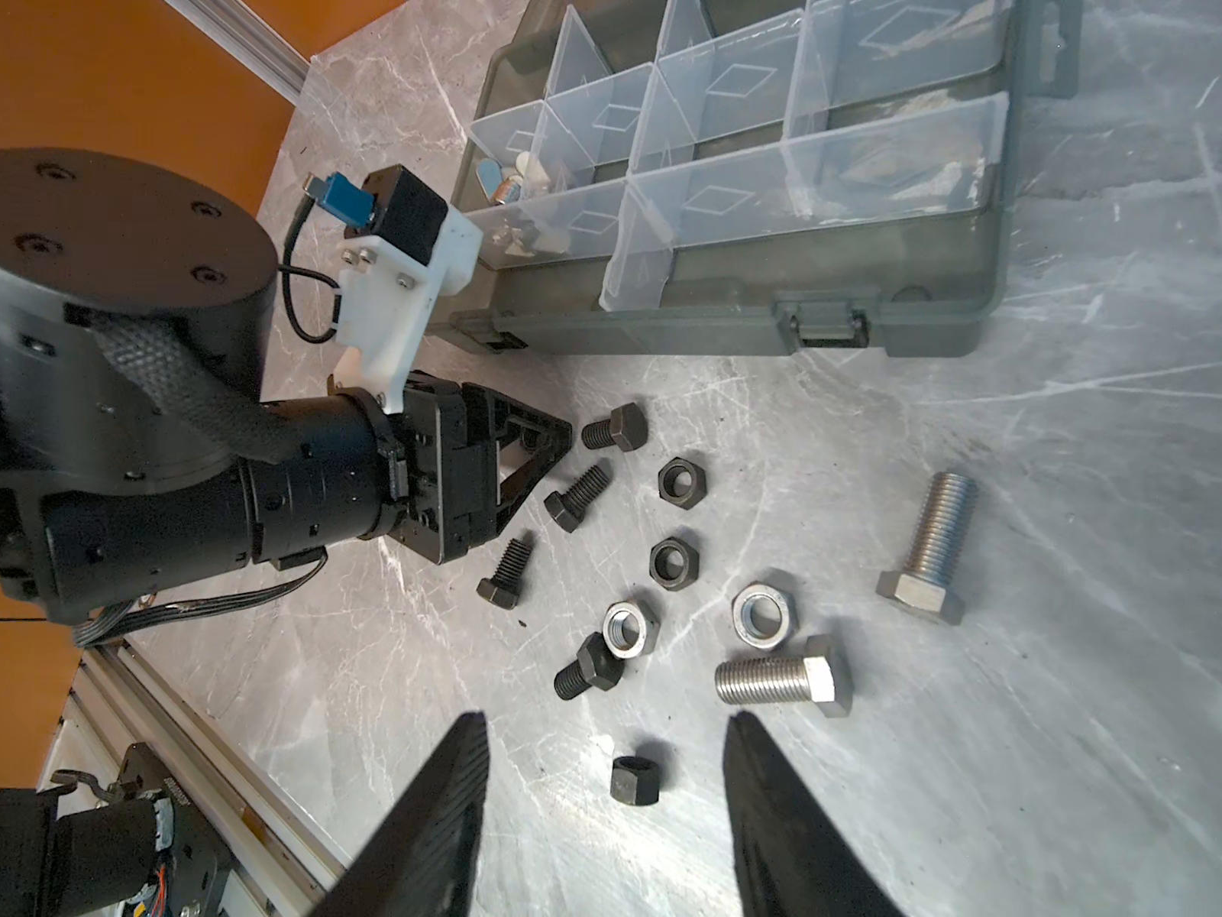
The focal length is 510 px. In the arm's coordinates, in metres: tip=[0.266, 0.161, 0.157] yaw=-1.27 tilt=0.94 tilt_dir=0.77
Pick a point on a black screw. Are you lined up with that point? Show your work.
Black screw: at (496, 587)
Spot straight below the gripper: (774, 683)
Gap right in the picture ~ -0.141 m
Gap up in the picture ~ 0.042 m
Picture right, in the arm's axes = (cos(yaw), sin(yaw)) = (cos(-1.27), sin(-1.27)) = (0.296, -0.955)
Picture up, in the arm's axes = (-sin(yaw), cos(yaw)) = (0.955, 0.296)
Move = gap right * picture right + gap up * picture up = -0.141 * (0.296, -0.955) + 0.042 * (0.955, 0.296) = (-0.002, 0.147) m
Goal = tip + move = (0.266, 0.161) + (-0.002, 0.147) = (0.264, 0.308) m
Distance to move = sqrt((-0.002)**2 + 0.147**2) = 0.147 m
Lined up (within 0.02 m)? 0.147 >= 0.02, so no
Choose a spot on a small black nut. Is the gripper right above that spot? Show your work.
Small black nut: at (633, 772)
Spot straight below the gripper: (774, 683)
Gap right in the picture ~ -0.061 m
Gap up in the picture ~ -0.034 m
Picture right, in the arm's axes = (cos(yaw), sin(yaw)) = (cos(-1.27), sin(-1.27)) = (0.296, -0.955)
Picture up, in the arm's axes = (-sin(yaw), cos(yaw)) = (0.955, 0.296)
Move = gap right * picture right + gap up * picture up = -0.061 * (0.296, -0.955) + (-0.034) * (0.955, 0.296) = (-0.051, 0.048) m
Goal = tip + move = (0.266, 0.161) + (-0.051, 0.048) = (0.215, 0.209) m
Distance to move = sqrt((-0.051)**2 + 0.048**2) = 0.070 m
Lined up (within 0.02 m)? 0.070 >= 0.02, so no
